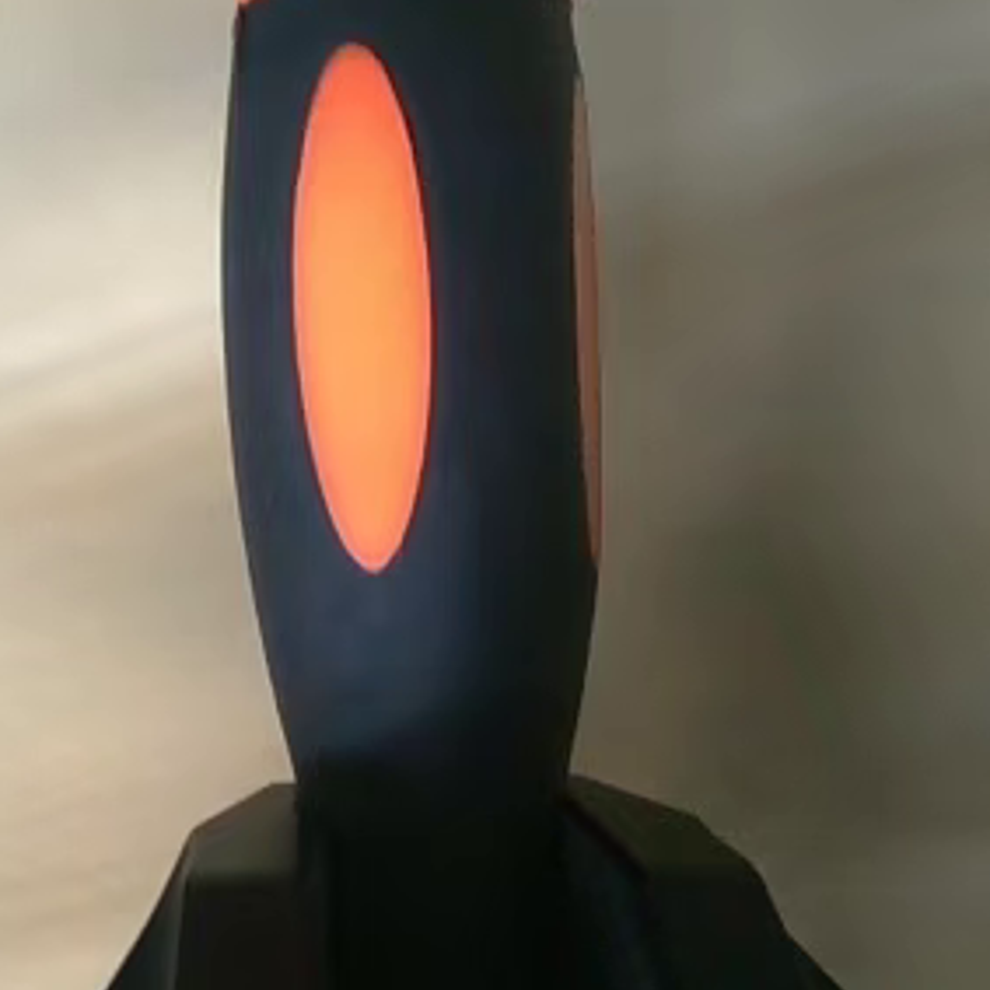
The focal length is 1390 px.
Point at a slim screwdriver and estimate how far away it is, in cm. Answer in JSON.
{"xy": [407, 446], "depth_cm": 8.2}
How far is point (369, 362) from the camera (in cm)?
8.3
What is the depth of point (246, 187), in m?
0.088
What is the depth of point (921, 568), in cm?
12.5
